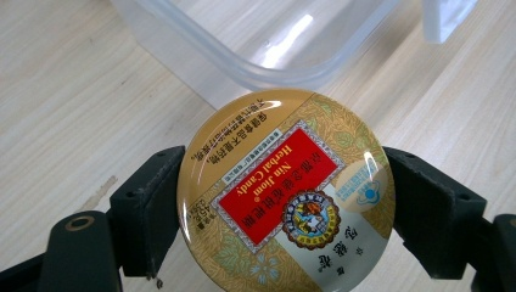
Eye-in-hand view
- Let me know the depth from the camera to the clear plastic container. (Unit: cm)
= 11
